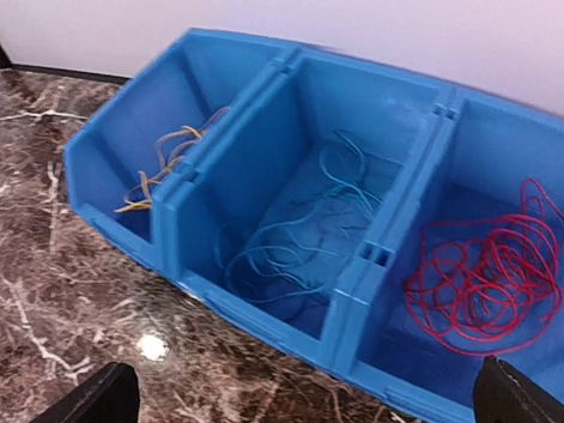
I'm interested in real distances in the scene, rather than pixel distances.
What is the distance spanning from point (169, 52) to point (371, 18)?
0.22 m

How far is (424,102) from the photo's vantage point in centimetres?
32.7

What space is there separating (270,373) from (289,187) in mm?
186

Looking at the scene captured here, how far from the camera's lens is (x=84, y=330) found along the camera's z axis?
0.37 m

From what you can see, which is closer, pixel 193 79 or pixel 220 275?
pixel 220 275

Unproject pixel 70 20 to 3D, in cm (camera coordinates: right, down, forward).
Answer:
(-36.0, -31.0, 57.5)

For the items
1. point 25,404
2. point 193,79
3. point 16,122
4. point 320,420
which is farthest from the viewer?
point 16,122

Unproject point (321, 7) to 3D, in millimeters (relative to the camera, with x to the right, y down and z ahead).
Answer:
(38, -203, 375)

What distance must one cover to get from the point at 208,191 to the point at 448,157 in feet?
0.63

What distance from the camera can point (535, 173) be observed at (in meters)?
0.31

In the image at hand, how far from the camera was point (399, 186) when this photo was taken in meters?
0.27

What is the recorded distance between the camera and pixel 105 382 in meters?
0.09

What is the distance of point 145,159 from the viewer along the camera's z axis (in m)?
0.44

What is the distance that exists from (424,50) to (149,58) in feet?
1.32

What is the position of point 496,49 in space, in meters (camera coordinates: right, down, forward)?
(0.198, -0.148, 0.323)

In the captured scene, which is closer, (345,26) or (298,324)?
(298,324)

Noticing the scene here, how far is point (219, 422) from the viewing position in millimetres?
305

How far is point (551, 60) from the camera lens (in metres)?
0.30

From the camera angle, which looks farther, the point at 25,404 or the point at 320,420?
the point at 25,404

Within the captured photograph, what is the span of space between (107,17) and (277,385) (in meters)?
0.54

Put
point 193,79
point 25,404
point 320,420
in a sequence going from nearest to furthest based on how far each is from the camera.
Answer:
1. point 320,420
2. point 25,404
3. point 193,79

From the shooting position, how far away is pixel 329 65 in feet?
1.17

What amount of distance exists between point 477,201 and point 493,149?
64 mm
